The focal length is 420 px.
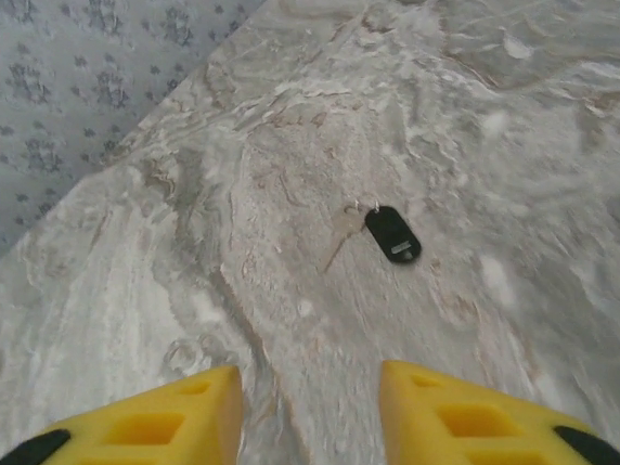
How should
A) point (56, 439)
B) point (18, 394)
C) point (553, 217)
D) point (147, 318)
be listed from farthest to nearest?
point (18, 394) > point (147, 318) > point (553, 217) > point (56, 439)

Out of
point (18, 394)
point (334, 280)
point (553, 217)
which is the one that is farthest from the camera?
point (18, 394)

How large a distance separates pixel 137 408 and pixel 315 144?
29.1 centimetres

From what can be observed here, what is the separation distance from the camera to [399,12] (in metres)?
0.384

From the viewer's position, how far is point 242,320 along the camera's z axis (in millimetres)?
288

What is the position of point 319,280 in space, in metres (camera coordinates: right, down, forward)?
(0.006, 0.031, 0.277)

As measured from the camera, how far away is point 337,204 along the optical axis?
0.988 feet

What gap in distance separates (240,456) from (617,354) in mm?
197

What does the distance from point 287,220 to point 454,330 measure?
14.4 cm

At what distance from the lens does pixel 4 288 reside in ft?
1.482

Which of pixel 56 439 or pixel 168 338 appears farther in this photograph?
pixel 168 338

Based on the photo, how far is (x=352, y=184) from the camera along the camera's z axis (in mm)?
304

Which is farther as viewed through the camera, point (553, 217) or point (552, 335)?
point (553, 217)

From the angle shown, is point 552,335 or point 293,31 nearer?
point 552,335

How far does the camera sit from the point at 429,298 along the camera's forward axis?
0.237 meters

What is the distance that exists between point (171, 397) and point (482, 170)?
23.8 centimetres

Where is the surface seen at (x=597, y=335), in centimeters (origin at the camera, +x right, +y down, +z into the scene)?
(13.1, 4.7, 19.3)

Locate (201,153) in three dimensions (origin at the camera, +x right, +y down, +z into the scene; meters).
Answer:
(-0.107, -0.078, 0.412)

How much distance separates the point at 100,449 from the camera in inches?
2.39

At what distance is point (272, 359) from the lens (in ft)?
0.860

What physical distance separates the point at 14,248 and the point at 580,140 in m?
0.563

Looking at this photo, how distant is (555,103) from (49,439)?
0.982 ft

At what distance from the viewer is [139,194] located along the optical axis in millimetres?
425
